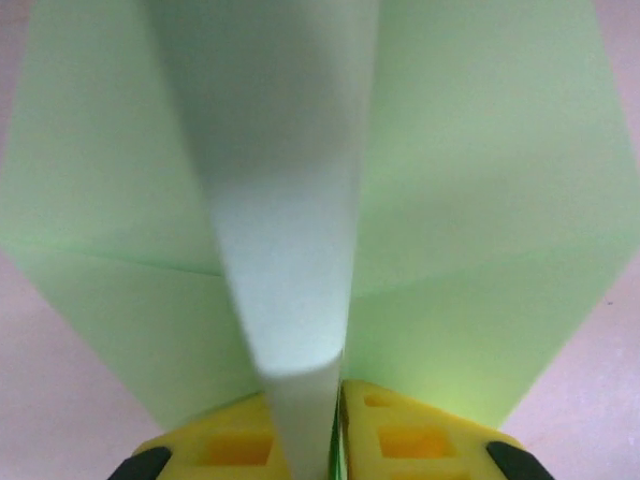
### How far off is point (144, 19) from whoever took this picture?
71 mm

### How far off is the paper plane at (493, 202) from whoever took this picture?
91 mm

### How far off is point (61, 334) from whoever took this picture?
85 mm

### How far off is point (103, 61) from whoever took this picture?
73 mm

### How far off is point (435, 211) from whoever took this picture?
89 mm

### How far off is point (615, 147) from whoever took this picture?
91 mm

